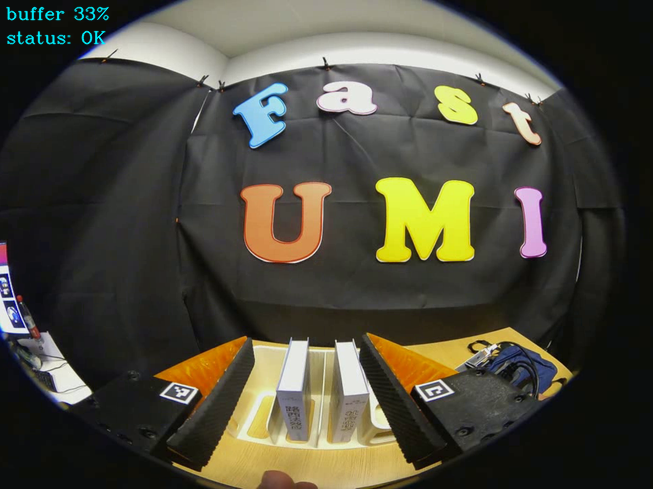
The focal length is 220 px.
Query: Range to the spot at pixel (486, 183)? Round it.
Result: 0.59 metres.
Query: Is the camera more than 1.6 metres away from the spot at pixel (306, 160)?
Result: No.
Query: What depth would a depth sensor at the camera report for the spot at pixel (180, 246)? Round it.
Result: 0.67 metres.
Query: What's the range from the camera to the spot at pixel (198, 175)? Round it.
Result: 0.67 metres.
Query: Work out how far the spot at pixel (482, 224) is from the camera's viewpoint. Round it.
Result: 0.59 metres.
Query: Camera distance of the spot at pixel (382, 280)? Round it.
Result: 0.65 metres.
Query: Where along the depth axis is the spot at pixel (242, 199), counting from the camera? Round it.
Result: 0.70 metres.
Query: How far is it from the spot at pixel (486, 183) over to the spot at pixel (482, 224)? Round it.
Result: 0.18 metres.
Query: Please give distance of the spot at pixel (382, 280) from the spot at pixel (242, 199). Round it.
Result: 0.56 metres.
